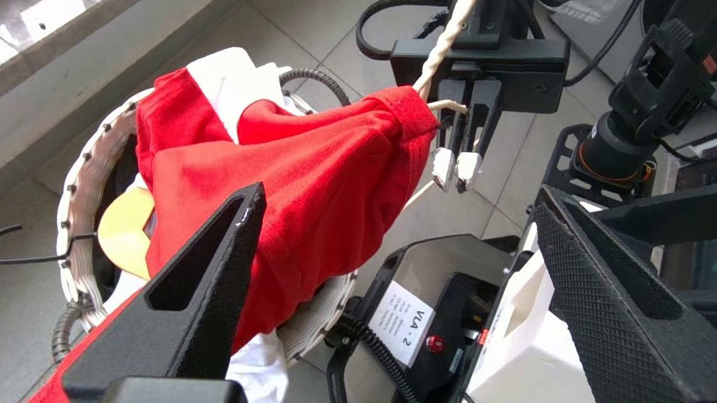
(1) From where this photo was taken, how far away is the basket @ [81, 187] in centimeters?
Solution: roughly 45 centimetres
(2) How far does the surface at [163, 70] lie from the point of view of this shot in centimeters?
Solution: roughly 87 centimetres
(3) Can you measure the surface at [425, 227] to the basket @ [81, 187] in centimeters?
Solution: roughly 75 centimetres
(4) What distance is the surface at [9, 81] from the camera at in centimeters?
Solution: roughly 52 centimetres
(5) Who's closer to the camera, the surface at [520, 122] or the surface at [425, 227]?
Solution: the surface at [425, 227]
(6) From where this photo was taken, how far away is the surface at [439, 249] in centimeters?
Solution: roughly 71 centimetres
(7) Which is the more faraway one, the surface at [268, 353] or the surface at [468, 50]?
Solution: the surface at [268, 353]
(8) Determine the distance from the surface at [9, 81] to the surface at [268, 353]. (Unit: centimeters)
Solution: roughly 48 centimetres
